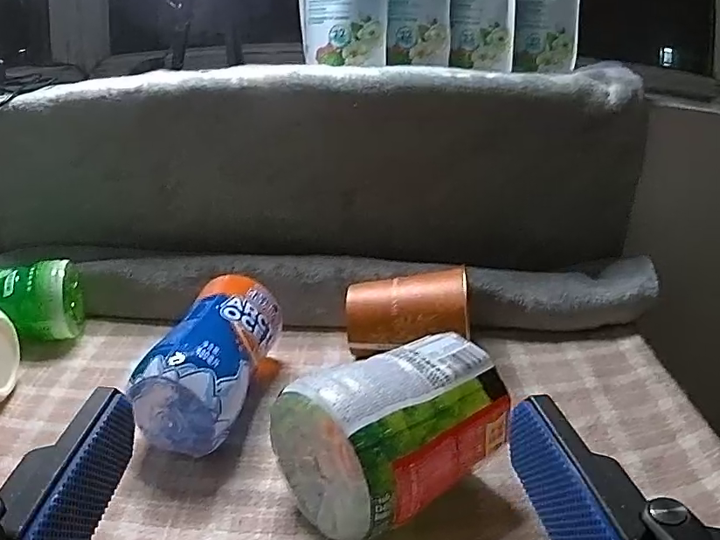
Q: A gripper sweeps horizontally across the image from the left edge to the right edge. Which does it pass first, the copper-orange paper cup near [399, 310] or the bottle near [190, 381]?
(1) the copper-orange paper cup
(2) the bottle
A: (2)
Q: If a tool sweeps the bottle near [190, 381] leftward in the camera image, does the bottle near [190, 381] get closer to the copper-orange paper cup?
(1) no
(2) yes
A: (1)
